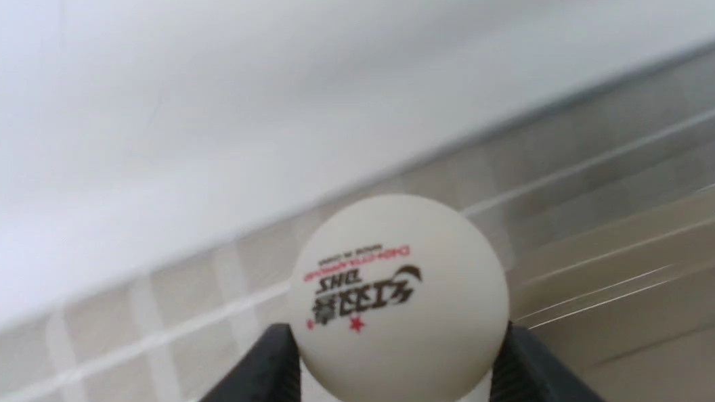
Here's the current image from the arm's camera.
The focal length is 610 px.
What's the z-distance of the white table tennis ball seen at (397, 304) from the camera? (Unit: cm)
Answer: 10 cm.
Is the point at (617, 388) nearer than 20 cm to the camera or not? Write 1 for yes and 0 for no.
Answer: 0
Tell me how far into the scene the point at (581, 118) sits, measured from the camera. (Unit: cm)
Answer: 32 cm.
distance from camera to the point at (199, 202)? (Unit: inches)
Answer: 12 in.
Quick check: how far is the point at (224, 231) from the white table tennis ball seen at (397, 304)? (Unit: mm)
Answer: 242 mm.
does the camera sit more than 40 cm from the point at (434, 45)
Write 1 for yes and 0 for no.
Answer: 0
